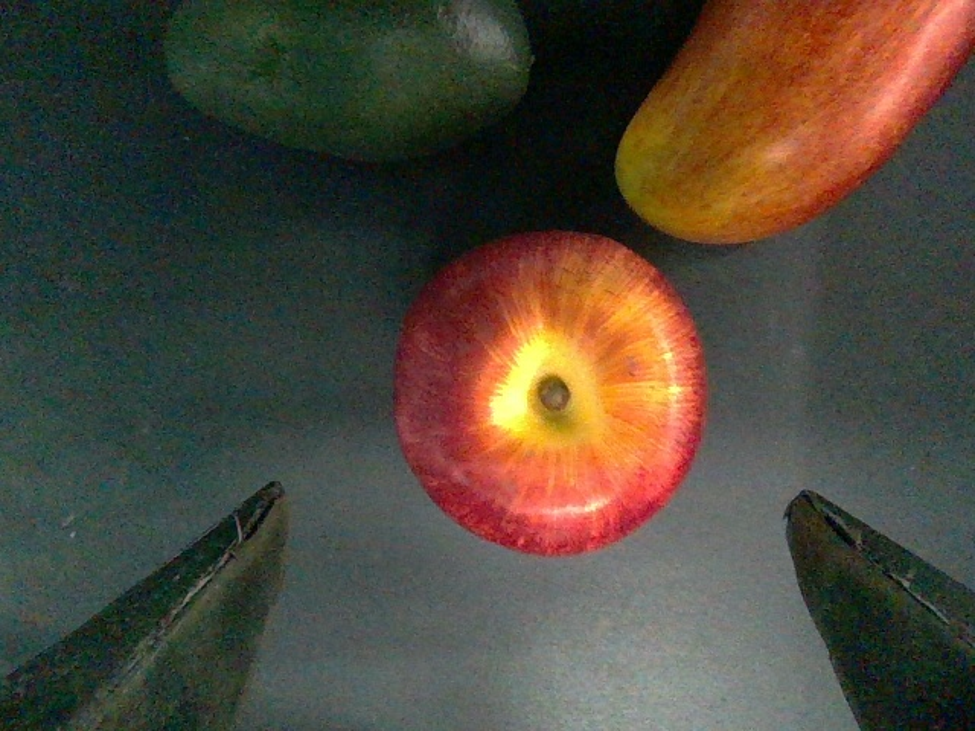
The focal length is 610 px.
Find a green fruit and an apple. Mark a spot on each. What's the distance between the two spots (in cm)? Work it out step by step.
Green fruit: at (360, 79), depth ≈ 14.5 cm
Apple: at (550, 395), depth ≈ 13.3 cm
Offset across the image ≈ 8.7 cm
Depth offset = 14.5 - 13.3 = 1.2 cm
Total distance = √(offset across the image² + depth offset²) = √(8.7² + 1.2²) = 8.8 cm
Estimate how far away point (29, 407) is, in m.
0.204
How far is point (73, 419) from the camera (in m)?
0.205
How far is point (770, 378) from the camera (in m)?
0.197
